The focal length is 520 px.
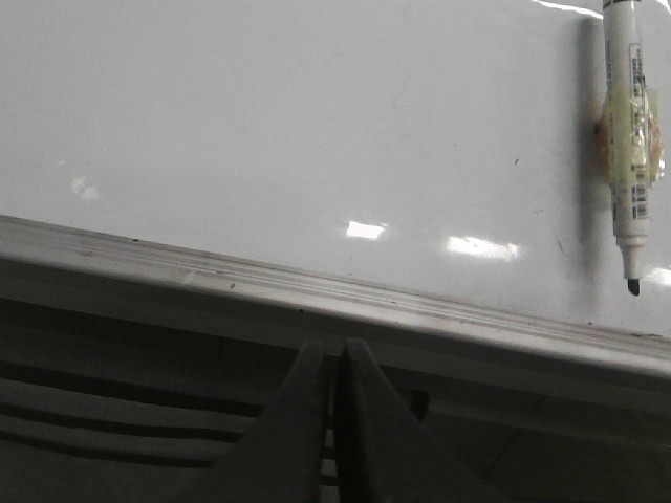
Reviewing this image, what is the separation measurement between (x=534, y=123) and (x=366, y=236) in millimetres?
97

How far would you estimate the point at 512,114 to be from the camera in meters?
0.249

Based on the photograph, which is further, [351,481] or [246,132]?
[246,132]

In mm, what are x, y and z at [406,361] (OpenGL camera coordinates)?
(37, -69, -272)

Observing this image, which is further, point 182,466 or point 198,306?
point 182,466

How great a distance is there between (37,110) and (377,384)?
0.221 m

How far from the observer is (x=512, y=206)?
0.251 meters

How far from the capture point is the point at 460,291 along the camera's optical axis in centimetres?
25.2

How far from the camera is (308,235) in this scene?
24.7 centimetres

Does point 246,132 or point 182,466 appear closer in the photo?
point 246,132

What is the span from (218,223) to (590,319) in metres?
0.187

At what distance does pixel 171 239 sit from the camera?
0.797ft

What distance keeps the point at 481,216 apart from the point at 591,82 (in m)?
0.083

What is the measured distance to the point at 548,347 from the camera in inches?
9.83

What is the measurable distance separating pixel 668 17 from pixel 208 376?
323mm

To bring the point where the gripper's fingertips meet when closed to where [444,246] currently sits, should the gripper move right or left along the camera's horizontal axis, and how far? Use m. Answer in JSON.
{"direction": "right", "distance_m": 0.053}

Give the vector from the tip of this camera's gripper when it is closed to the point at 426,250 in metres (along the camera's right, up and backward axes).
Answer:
(0.044, 0.023, -0.134)

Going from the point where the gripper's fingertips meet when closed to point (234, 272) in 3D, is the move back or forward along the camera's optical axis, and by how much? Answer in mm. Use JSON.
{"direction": "forward", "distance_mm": 127}

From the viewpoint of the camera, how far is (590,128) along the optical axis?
25.1 centimetres

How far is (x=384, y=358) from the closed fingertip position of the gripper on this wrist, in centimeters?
16.2

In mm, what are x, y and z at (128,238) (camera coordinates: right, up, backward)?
(-96, -4, -241)

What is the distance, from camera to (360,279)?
0.249 metres

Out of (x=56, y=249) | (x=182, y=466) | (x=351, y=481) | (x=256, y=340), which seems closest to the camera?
(x=351, y=481)

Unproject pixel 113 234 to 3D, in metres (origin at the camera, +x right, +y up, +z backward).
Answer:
(-0.103, -0.002, -0.241)

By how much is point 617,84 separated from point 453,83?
7.1 centimetres

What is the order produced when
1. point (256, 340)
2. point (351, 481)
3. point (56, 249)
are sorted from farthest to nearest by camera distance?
point (256, 340)
point (56, 249)
point (351, 481)

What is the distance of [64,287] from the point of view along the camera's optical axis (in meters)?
0.248
